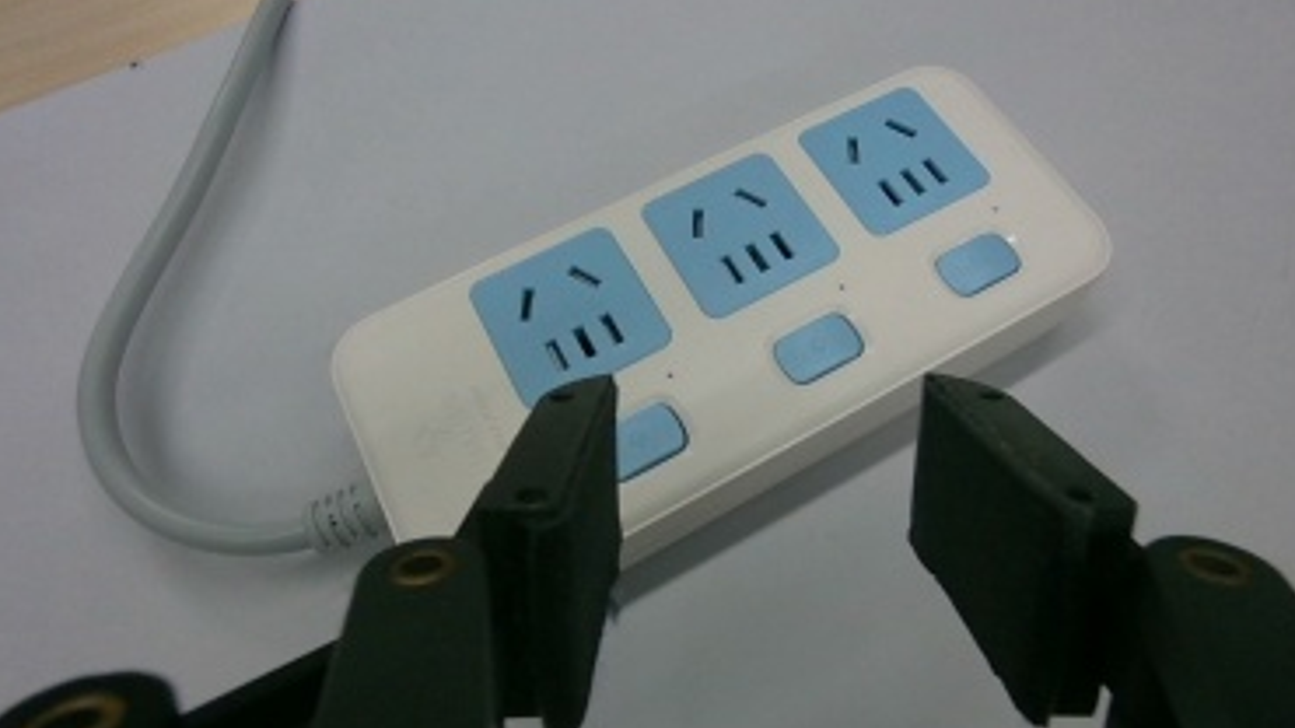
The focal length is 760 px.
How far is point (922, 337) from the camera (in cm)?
16.0
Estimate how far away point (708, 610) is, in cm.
16.7
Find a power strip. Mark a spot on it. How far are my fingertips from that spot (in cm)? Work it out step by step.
Where the fingertips would meet: pixel (772, 432), depth ≈ 11.4 cm
Power strip: pixel (736, 295), depth ≈ 16.4 cm
Forward = object depth - fingertip depth = 16.4 - 11.4 = 5.0 cm
Right of the fingertips ≈ -0.3 cm
Down from the fingertips ≈ -2.6 cm
Total distance = √(forward² + right² + down²) = √(5.0² + (-0.3)² + (-2.6)²) = 5.6 cm
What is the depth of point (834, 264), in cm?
16.7
